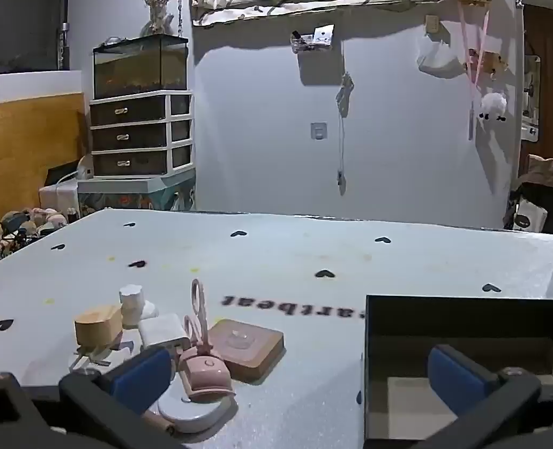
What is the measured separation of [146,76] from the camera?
1.208m

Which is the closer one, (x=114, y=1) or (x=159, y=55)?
(x=159, y=55)

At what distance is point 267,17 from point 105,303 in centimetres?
108.9

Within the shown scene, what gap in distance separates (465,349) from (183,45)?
4.351 ft

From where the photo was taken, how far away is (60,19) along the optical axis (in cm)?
139.5

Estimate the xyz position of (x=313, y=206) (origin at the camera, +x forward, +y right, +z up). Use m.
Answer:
(1.363, 0.125, 0.061)

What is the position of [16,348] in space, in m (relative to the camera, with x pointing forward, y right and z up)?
(0.365, -0.297, -0.133)

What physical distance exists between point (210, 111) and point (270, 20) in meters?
0.386

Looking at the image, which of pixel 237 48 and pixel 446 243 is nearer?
pixel 446 243

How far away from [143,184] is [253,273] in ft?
2.552

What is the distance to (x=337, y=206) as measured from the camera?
1337mm

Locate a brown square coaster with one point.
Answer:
[244,347]

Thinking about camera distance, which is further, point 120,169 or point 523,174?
point 120,169

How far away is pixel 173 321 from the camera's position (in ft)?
1.246

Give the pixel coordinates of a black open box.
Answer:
[466, 350]

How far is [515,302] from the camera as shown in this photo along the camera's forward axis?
31.3 centimetres

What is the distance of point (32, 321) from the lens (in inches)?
16.59

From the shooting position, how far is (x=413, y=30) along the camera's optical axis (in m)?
1.093

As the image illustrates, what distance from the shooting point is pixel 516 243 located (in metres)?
0.616
